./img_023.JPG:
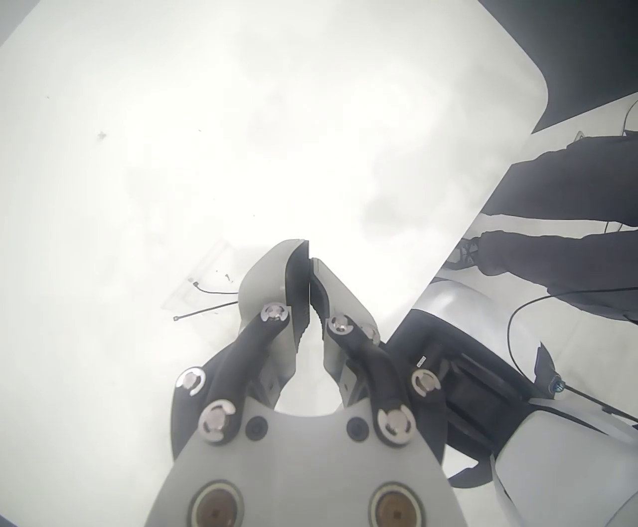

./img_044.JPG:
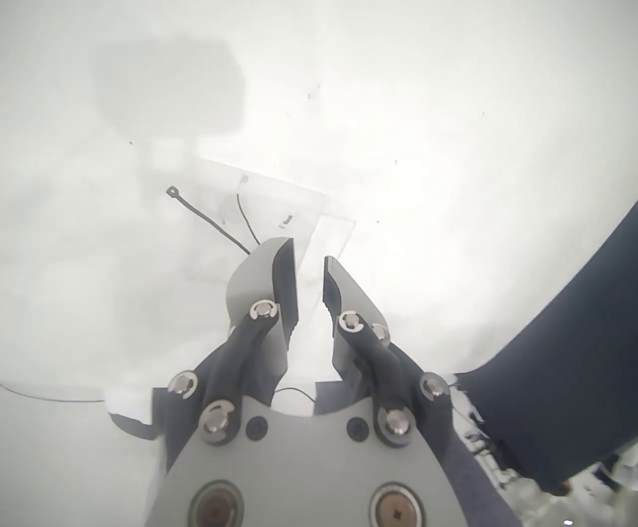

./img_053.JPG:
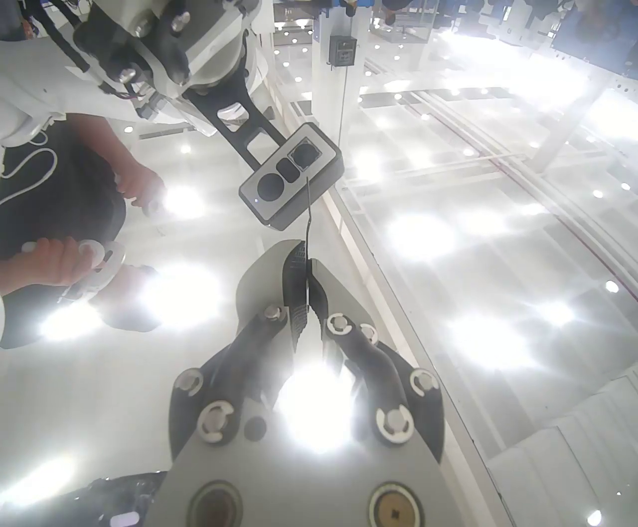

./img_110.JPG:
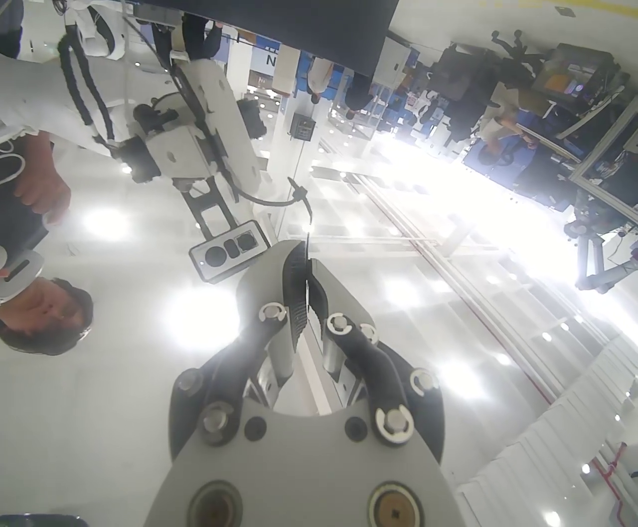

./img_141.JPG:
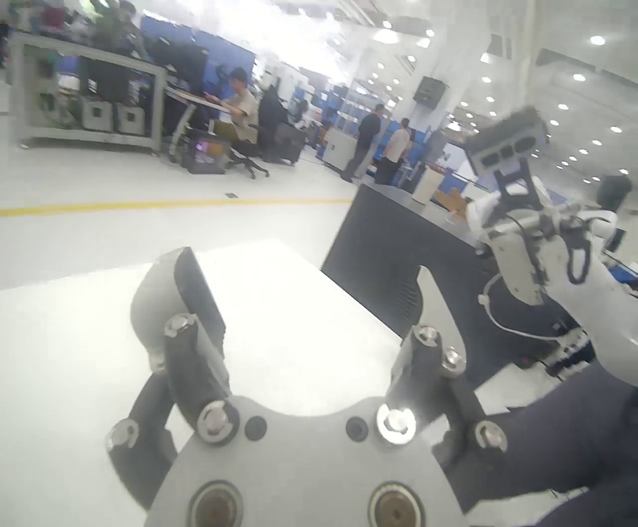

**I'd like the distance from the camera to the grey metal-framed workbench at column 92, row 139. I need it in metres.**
2.237

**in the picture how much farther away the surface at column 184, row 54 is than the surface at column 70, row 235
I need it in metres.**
0.922

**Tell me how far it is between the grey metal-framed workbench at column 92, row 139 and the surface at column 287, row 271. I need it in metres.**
2.918

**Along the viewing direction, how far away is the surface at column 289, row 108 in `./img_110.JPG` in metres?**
6.150

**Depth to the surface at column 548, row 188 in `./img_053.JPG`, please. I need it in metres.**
4.283

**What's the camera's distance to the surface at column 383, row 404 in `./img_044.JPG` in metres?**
0.061

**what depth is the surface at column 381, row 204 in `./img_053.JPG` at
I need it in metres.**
5.307

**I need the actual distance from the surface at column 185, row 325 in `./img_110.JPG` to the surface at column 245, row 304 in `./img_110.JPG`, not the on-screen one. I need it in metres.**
4.423

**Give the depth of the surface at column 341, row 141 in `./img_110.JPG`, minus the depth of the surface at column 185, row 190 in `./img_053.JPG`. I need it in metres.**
2.114

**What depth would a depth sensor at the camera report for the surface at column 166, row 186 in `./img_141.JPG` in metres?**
2.258

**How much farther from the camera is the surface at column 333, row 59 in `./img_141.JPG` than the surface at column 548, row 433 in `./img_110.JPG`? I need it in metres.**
2.998

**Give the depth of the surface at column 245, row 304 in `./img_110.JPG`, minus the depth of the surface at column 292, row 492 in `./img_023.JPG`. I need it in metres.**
0.047

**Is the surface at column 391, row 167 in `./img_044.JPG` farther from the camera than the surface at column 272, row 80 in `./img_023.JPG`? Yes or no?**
no

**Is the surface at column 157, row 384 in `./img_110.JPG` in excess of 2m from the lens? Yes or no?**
yes

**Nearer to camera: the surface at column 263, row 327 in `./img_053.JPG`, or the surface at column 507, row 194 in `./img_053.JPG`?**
surface at column 263, row 327 in `./img_053.JPG`

